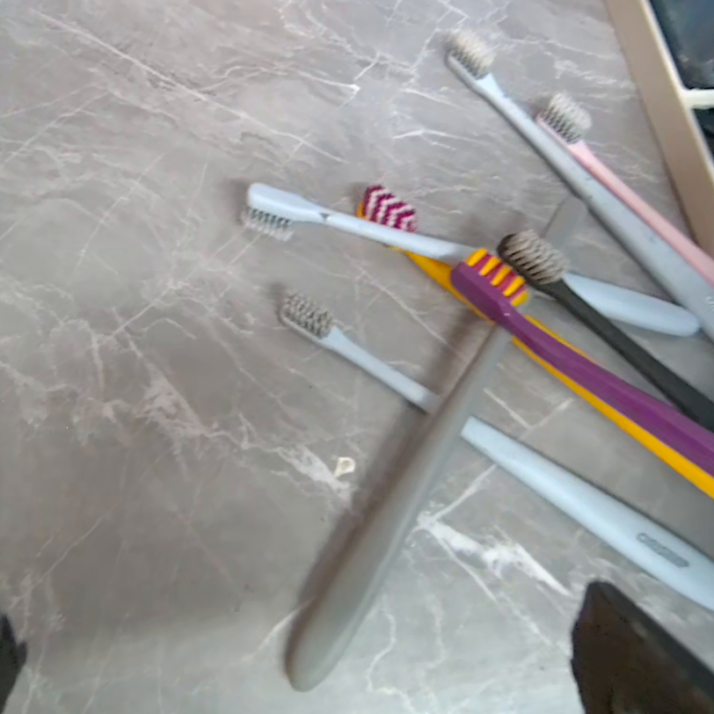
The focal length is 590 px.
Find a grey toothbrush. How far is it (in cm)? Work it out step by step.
Pixel: (332, 619)
Edges: (293, 686), (504, 330)
Size in pixels = √((504 − 293)² + (686 − 330)²) = 414 px
True size ≈ 13.6 cm
Distance = focal length × true size / size in pixels = 590 × 13.6 / 414 = 19.4 cm
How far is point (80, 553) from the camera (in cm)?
19.5
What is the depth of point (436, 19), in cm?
28.2
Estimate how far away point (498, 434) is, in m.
0.213
